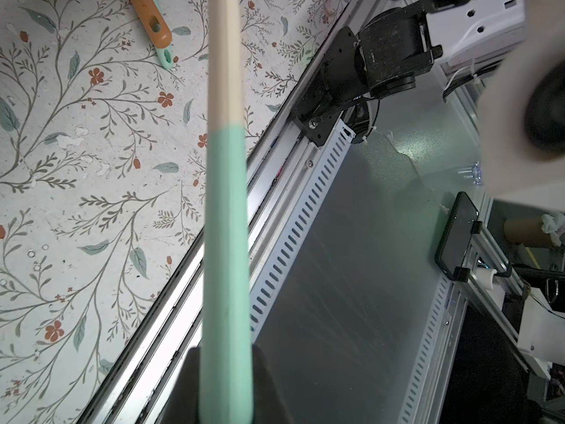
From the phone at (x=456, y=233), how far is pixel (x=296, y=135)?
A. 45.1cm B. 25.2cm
A
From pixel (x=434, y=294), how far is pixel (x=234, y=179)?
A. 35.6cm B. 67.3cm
B
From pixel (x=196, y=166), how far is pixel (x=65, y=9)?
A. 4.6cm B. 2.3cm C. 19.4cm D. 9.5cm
C
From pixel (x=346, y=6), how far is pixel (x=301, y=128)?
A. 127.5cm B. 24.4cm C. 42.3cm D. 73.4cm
B
